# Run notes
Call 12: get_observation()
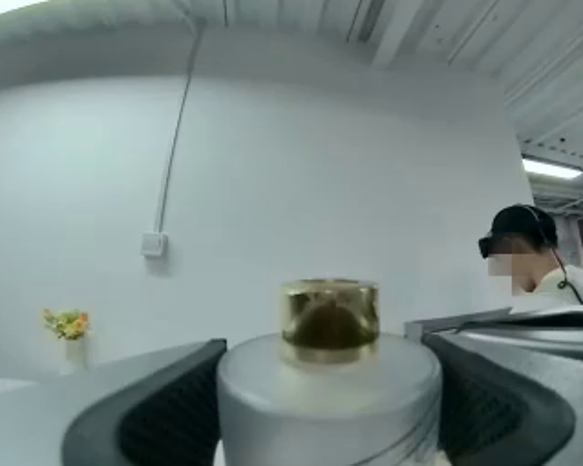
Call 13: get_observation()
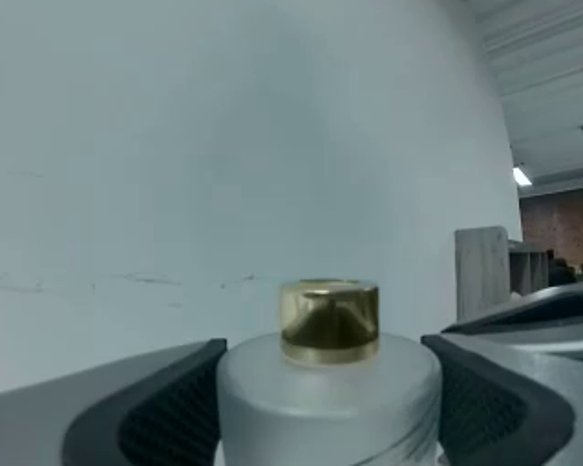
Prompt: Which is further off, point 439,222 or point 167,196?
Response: Point 439,222.

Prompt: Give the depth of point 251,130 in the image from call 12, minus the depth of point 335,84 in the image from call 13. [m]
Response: 0.81 m.

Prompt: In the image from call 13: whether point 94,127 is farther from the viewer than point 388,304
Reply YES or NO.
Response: NO.

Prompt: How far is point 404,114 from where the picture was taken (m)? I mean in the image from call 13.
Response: Approx. 0.51 m.

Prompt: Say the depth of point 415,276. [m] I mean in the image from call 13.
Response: Approx. 0.50 m.

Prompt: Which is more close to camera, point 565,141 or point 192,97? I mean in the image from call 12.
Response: Point 192,97.

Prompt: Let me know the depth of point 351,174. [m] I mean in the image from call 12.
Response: Approx. 1.21 m.

